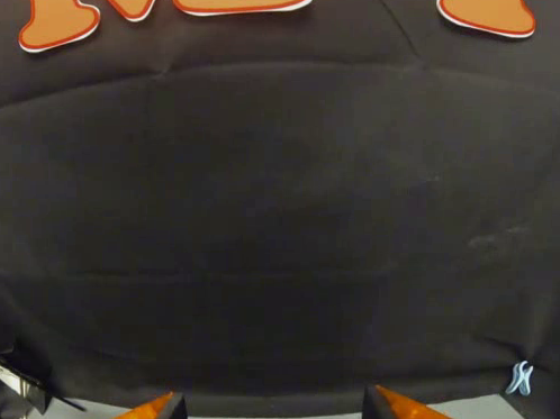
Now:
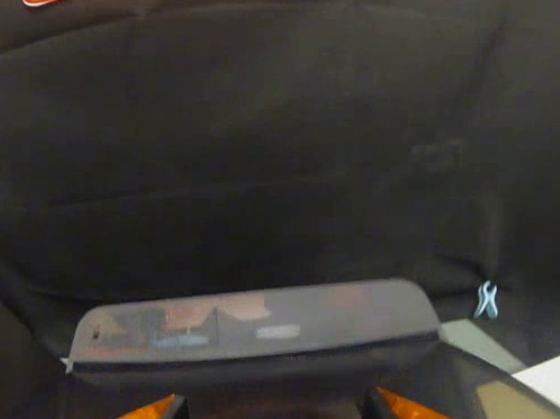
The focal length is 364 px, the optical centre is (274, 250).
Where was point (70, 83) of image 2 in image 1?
[82, 149]
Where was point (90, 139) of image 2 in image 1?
[108, 213]
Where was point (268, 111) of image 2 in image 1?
[312, 197]
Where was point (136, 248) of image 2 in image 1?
[160, 322]
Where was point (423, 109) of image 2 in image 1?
[489, 196]
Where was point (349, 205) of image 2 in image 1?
[393, 296]
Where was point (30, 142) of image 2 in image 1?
[44, 206]
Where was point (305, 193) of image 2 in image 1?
[346, 284]
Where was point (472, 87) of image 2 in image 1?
[545, 169]
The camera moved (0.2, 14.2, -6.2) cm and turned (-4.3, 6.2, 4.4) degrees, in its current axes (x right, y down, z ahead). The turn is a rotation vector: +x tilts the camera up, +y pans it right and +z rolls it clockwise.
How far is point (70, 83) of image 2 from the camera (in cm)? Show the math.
In image 1: (82, 149)
Lens distortion: too large to triangulate
Estimated depth ~ 47.2 cm
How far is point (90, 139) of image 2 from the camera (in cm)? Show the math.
In image 1: (108, 213)
Lens distortion: too large to triangulate
Estimated depth ~ 55.7 cm
